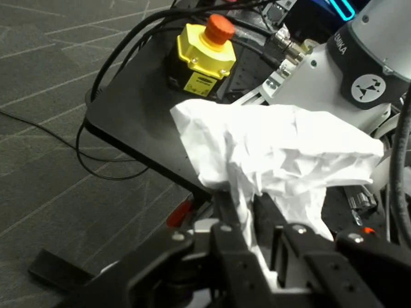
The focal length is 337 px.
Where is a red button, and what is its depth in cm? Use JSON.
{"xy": [219, 28], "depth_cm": 43.7}
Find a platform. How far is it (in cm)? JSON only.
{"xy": [144, 129], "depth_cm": 41.6}
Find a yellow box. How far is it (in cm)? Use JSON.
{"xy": [207, 59], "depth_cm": 45.5}
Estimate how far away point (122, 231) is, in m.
1.161
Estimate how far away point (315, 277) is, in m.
0.098
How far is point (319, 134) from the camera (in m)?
0.186
